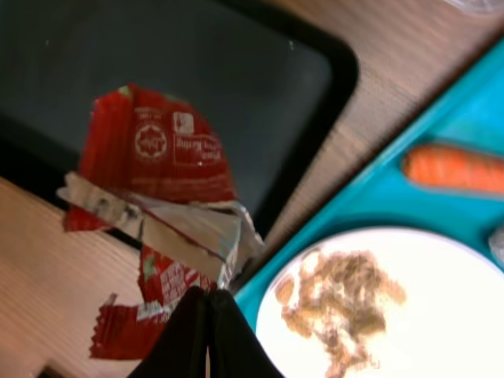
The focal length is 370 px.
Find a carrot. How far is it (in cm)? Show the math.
Location: (448, 167)
Edge pixels: (486, 192), (491, 156)
Span in the image = sqrt((491 - 486)^2 + (192 - 156)^2) = 36 px
Physical span: about 2.2 cm
Distance from the camera = focal length * physical span / span in the image = 370 * 2.2 / 36 = 22.6 cm
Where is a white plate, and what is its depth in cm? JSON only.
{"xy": [457, 334], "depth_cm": 26.9}
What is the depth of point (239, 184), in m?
0.280
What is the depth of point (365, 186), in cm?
25.9
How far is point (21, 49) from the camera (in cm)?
28.5
